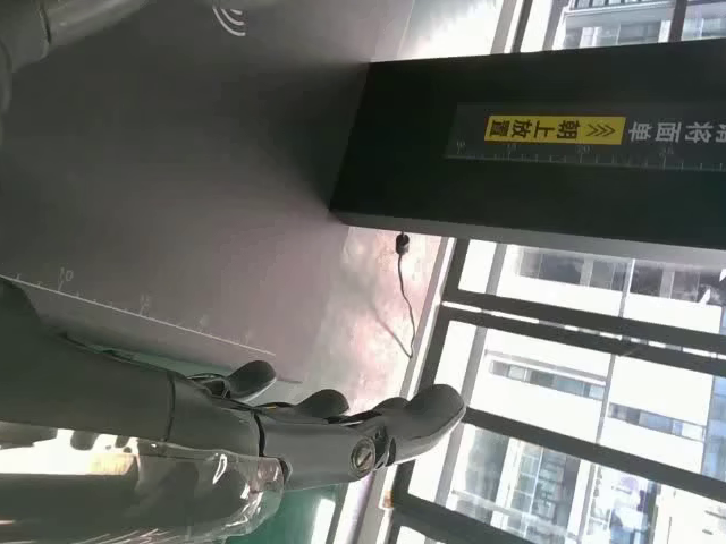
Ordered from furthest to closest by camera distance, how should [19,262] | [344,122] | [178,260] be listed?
1. [344,122]
2. [178,260]
3. [19,262]

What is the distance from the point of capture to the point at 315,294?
0.411m

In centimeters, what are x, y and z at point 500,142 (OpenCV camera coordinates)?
(9.9, -9.4, 36.4)

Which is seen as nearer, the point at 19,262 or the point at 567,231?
the point at 19,262

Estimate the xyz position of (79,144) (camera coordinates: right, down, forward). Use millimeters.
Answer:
(-128, -58, 212)

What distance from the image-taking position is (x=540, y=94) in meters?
0.361

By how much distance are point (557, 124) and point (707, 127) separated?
0.085 meters

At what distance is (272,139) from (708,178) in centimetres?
27.0

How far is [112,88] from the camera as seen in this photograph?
223 millimetres

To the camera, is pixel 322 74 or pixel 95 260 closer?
pixel 95 260

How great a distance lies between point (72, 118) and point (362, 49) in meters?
0.274

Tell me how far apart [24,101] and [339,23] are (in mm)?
259

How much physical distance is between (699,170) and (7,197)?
367 mm

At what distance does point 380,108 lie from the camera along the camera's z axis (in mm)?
416

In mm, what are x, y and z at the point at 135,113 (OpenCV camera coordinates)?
(-113, -79, 235)

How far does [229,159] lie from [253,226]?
50 mm

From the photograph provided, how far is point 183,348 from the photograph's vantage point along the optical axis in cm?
28.9

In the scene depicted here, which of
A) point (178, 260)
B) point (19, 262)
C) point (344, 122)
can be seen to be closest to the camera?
point (19, 262)

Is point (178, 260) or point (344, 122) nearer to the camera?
point (178, 260)

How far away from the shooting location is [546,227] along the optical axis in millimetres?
336

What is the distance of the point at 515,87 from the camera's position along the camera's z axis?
37.0 cm

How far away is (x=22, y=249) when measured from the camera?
19.6 cm

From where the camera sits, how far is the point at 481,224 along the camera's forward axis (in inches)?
13.95
